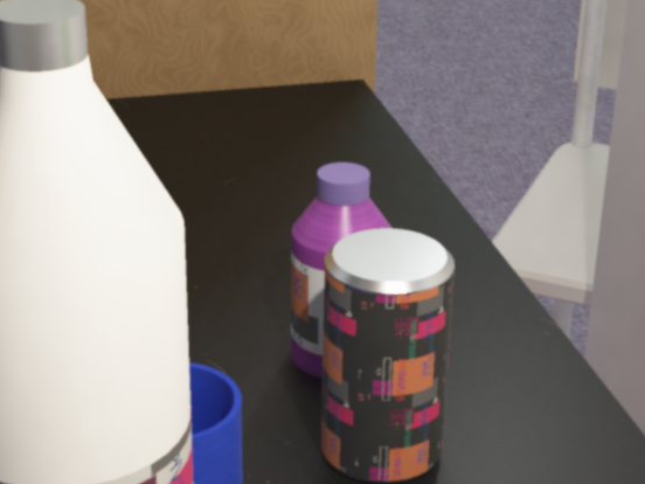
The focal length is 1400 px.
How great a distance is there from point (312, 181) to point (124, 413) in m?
0.610

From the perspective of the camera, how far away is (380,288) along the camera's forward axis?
683 mm

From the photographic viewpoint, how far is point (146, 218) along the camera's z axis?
1.526 ft

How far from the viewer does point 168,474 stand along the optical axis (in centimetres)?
50.5

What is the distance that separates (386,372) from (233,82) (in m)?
0.590

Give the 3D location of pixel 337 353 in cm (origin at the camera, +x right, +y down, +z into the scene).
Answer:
(0.7, 5.7, 71.2)

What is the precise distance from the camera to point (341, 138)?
1.151m

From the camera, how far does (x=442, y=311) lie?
0.701 meters

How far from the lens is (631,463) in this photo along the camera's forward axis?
2.486 ft

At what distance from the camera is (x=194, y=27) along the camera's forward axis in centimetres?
121.2

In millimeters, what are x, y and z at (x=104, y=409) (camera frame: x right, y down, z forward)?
(-73, 56, 472)

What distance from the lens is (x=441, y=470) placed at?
0.750 m

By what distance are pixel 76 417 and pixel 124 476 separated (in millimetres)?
32
